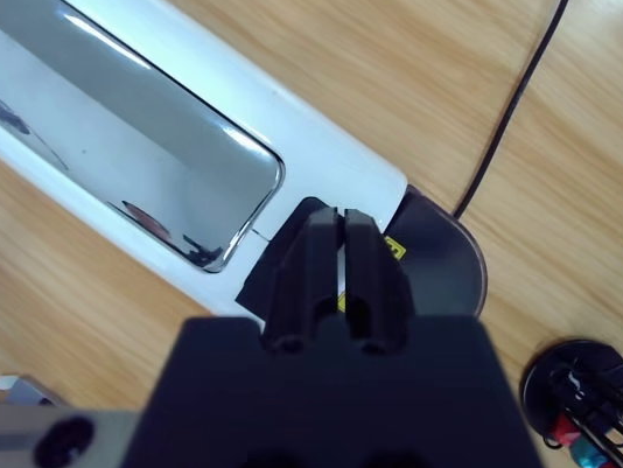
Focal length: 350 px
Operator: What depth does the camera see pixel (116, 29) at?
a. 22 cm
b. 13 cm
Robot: b. 13 cm
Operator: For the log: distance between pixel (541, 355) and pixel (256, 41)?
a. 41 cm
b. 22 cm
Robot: a. 41 cm
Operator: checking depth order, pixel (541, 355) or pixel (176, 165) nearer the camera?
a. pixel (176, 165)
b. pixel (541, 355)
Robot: a. pixel (176, 165)
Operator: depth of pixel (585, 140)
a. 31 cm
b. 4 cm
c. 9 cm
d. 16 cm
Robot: a. 31 cm
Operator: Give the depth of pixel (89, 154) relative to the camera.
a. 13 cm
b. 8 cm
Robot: a. 13 cm
